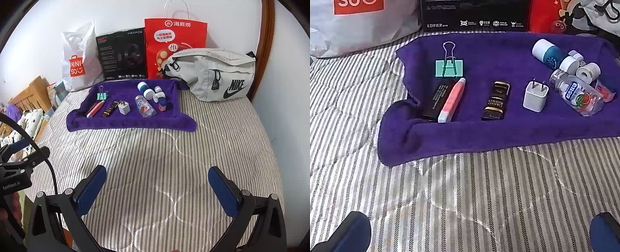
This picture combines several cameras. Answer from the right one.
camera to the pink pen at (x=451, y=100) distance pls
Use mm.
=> about 343 mm
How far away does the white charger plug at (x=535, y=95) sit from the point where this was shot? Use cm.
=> about 33.1 cm
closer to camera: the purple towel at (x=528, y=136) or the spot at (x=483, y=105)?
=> the purple towel at (x=528, y=136)
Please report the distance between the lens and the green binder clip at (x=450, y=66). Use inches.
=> about 15.5 in
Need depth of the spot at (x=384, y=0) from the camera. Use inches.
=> about 15.3 in
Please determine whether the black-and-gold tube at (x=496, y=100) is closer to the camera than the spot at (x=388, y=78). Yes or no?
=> yes
